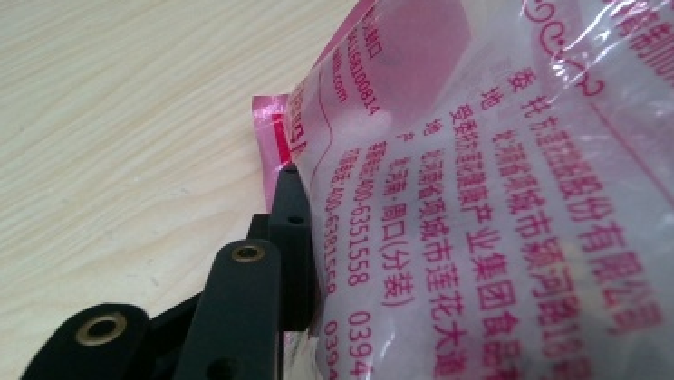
Which is farther from the spot the photo was taken from, the surface at 11,64 or the surface at 218,288?
=> The surface at 11,64 is further.
What distance separates the surface at 28,37 from the camera?
=> Maybe 250 millimetres.
What's the distance from my viewpoint to the surface at 611,11?
=> 71 millimetres from the camera.
From where this photo was taken, how far away is the surface at 192,285?
=> Maybe 149 millimetres.
In this picture, how far from the camera is the surface at 113,93?
=> 214 millimetres, roughly.
How far does the camera sit from the surface at 477,178?
=> Estimated at 71 millimetres.
Calculate the distance from the surface at 11,64 to the surface at 28,37.
=> That's roughly 28 millimetres.
